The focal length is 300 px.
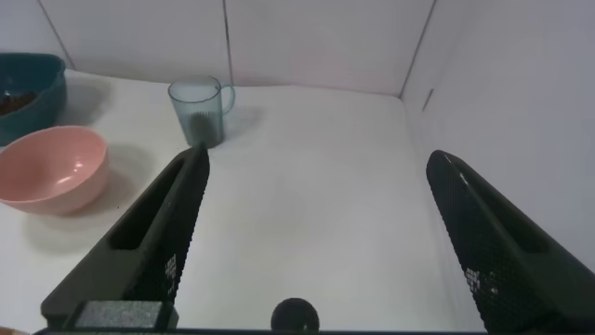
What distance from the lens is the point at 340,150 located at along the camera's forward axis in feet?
1.901

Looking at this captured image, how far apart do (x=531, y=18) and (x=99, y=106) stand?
73.1 cm

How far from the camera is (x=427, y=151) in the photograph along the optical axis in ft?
1.770

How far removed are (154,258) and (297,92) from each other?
0.654m

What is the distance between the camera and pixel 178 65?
2.326ft

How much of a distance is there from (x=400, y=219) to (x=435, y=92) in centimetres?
23.8

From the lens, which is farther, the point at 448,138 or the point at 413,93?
the point at 413,93

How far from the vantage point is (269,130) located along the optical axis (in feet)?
1.982

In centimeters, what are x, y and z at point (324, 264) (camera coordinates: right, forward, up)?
(4.1, 42.1, -13.1)

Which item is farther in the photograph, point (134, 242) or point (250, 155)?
point (250, 155)

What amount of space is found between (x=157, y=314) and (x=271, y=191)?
1.449 ft

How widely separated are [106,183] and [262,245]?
0.838ft

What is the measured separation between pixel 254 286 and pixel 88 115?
492mm

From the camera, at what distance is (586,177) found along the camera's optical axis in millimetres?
244

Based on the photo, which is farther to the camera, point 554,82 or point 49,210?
point 49,210

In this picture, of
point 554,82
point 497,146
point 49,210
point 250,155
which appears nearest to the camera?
point 554,82

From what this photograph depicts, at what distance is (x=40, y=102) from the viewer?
506mm

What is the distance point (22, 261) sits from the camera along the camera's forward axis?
1.289 feet

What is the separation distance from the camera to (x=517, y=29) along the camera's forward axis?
1.134ft

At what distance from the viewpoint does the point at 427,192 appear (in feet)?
1.714

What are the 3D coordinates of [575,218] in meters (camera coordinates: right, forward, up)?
(0.233, 0.248, -0.039)

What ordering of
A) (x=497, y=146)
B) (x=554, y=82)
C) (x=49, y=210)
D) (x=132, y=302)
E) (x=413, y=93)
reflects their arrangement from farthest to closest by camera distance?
(x=413, y=93)
(x=49, y=210)
(x=497, y=146)
(x=554, y=82)
(x=132, y=302)

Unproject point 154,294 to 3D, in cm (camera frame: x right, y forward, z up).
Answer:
(-3.6, 7.7, -3.2)
